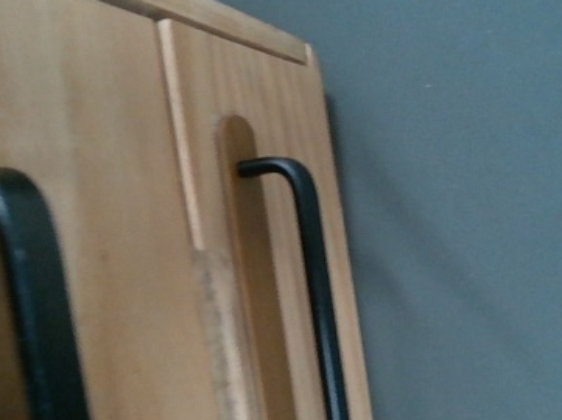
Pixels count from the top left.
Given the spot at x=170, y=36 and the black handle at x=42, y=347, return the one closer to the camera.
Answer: From the camera's viewpoint, the closer of the spot at x=170, y=36 and the black handle at x=42, y=347 is the black handle at x=42, y=347.
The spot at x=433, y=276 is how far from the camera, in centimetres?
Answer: The distance between the lens and the spot at x=433, y=276 is 36.7 cm.
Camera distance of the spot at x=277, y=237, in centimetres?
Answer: The camera is separated from the spot at x=277, y=237 by 29.4 cm.
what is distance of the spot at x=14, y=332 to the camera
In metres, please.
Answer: The range from the camera to the spot at x=14, y=332 is 0.118 m.
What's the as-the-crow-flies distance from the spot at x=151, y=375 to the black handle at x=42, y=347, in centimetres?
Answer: In the real scene, the spot at x=151, y=375 and the black handle at x=42, y=347 are separated by 8.5 cm, point to point.
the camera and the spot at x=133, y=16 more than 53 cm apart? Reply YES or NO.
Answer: NO.
